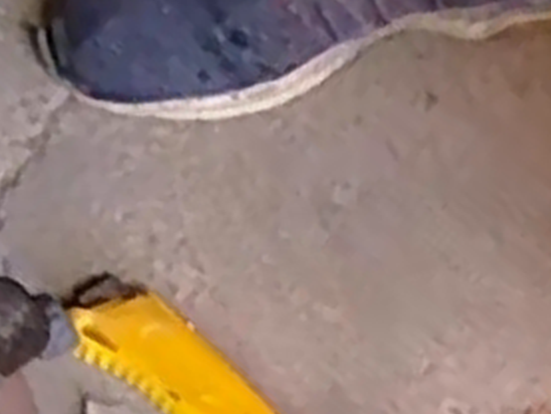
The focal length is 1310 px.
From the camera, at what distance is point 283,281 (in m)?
0.571

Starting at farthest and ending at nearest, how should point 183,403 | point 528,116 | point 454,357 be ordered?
1. point 528,116
2. point 454,357
3. point 183,403

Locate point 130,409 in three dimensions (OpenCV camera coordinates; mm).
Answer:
(-59, 82, 528)

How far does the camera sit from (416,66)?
0.639 m

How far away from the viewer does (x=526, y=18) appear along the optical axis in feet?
2.116

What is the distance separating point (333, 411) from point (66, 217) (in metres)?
0.143

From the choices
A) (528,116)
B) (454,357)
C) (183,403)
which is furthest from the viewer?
(528,116)

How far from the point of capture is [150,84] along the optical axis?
57.9 cm

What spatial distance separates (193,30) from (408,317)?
15.7cm

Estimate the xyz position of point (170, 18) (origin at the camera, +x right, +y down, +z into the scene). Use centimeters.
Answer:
(-4.7, -8.3, 58.2)

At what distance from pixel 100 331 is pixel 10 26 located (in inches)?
6.74

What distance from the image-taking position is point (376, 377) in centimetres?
55.6

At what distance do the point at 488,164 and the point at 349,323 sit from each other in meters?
0.111

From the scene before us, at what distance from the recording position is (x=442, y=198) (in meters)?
0.609

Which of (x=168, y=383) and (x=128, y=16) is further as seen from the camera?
(x=128, y=16)

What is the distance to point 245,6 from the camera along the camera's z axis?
0.581m

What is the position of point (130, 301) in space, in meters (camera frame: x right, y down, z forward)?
(-0.060, 0.039, 0.535)

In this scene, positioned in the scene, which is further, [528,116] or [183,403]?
[528,116]

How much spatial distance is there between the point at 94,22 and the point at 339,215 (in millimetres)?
139

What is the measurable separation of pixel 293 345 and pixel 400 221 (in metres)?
0.083

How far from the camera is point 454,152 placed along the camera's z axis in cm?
62.3

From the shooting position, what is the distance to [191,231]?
57.3cm
